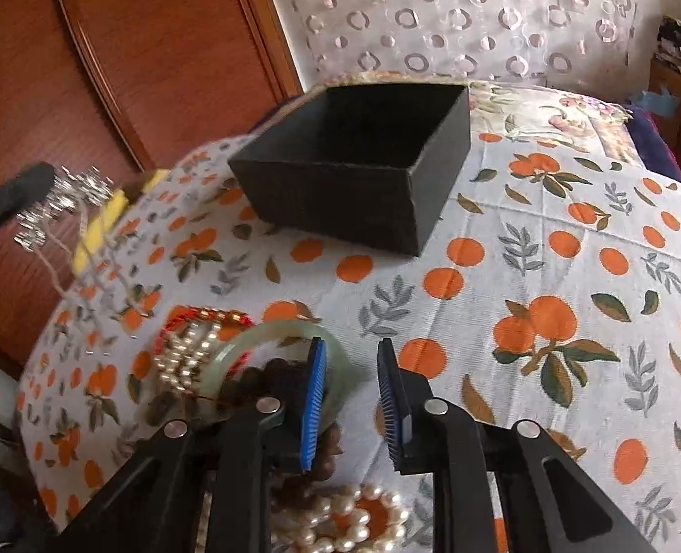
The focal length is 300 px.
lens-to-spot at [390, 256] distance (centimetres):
16.9
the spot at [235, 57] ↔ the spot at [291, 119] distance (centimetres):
106.9
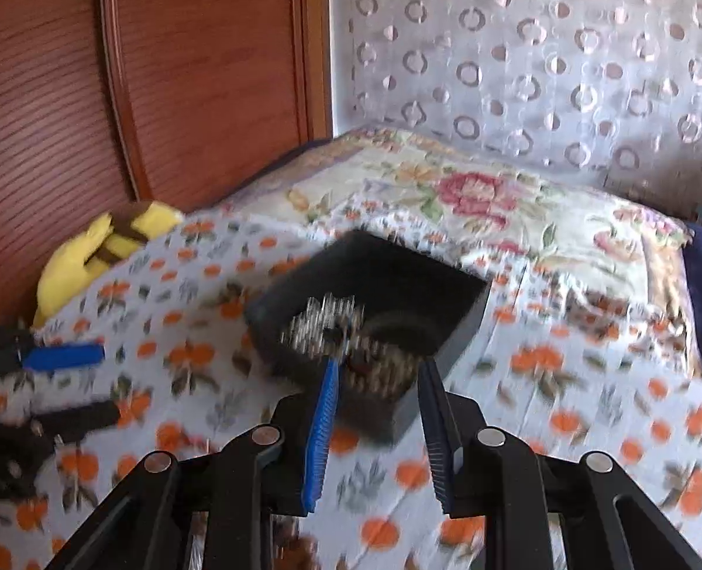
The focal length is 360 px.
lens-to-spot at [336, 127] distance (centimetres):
229.9
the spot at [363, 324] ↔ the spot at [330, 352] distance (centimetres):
3.8
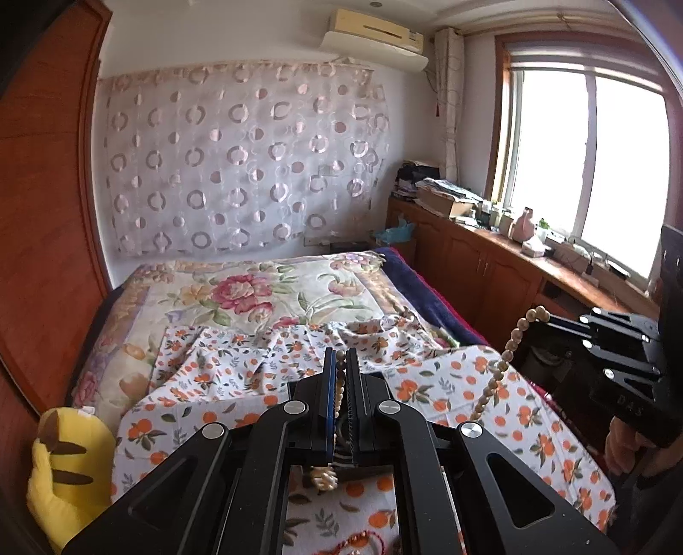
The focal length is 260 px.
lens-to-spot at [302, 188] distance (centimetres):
193.8
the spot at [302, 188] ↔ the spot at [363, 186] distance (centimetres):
50.9
